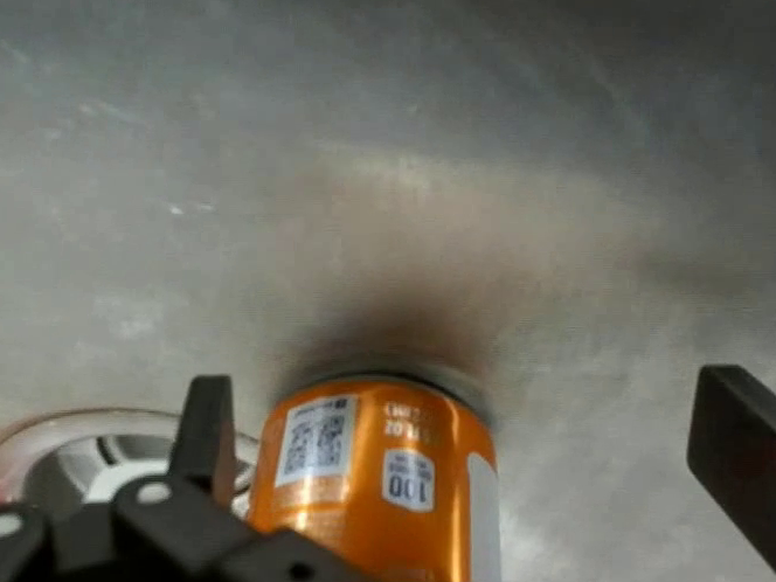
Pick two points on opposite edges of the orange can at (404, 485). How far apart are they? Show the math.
True span ≈ 5.5 cm
Edge pixels: (260, 449), (498, 509)
Span in the image = √((498 - 260)² + (509 - 449)²) = 245 px
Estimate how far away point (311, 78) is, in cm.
14.5
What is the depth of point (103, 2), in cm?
13.7
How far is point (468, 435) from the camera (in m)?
0.190
